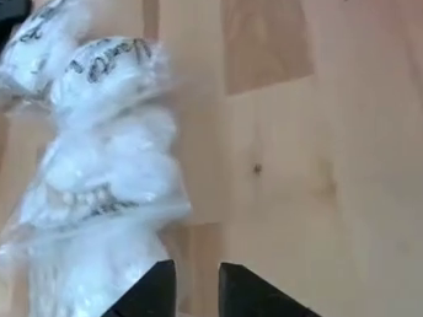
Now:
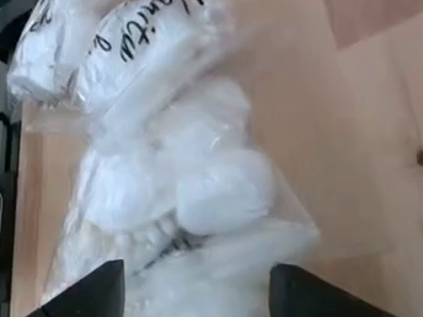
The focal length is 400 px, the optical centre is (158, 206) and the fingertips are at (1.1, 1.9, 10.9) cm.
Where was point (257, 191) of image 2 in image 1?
[166, 179]
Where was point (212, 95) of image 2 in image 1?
[150, 117]
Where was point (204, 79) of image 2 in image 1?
[144, 106]
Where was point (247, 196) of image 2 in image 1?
[159, 182]
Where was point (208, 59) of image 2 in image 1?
[147, 94]
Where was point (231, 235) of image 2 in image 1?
[143, 204]
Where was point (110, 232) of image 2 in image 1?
[60, 192]
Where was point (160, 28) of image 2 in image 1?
[117, 67]
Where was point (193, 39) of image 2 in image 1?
[139, 79]
